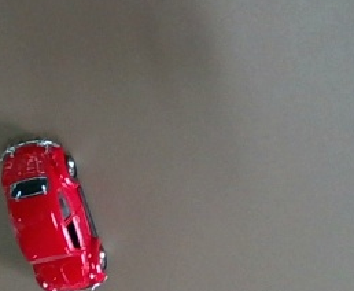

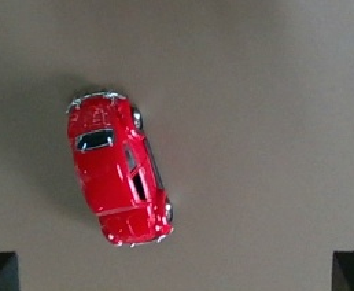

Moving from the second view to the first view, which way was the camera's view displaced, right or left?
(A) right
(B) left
(A)
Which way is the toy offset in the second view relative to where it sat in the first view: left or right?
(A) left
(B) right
(B)
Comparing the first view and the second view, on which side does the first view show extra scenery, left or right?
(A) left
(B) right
(B)
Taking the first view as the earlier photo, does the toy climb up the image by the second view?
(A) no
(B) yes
(B)
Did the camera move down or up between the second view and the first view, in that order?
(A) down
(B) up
(B)
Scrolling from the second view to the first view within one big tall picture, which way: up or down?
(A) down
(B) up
(B)
